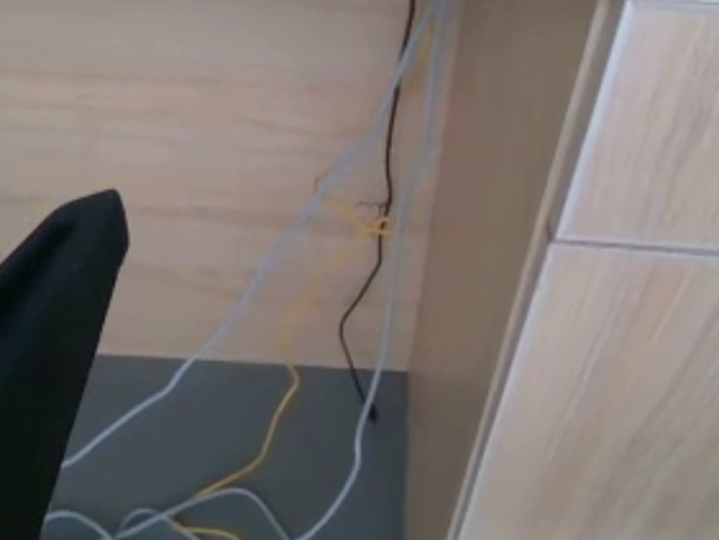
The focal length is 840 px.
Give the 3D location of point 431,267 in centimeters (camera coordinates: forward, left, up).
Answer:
(97.2, -8.2, 0.2)

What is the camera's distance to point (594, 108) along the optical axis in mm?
346

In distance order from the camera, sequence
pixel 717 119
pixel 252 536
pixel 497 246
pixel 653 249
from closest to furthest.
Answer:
1. pixel 717 119
2. pixel 653 249
3. pixel 497 246
4. pixel 252 536

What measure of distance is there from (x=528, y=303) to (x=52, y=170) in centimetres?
79.2

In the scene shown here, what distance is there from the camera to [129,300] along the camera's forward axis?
124.5cm

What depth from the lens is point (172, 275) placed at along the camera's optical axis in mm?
1195

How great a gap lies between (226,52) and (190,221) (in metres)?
0.270

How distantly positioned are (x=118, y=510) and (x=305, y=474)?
255mm

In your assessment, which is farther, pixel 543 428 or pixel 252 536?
pixel 252 536

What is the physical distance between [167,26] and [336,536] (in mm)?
686

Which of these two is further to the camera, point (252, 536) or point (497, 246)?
point (252, 536)

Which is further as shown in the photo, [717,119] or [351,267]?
[351,267]

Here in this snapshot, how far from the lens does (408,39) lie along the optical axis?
0.885 metres

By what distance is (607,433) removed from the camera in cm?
53.1

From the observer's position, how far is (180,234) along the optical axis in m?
1.136

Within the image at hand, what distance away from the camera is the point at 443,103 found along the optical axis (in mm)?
924

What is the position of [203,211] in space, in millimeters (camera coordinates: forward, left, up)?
(1100, 198, 75)

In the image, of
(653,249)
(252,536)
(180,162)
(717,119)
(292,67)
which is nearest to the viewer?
(717,119)

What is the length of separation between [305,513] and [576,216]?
0.881m

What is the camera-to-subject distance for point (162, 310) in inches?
49.43

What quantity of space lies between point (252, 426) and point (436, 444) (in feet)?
1.672

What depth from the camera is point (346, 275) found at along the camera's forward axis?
1.169m

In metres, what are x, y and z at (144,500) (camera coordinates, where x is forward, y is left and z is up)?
(1.186, 0.292, -0.314)
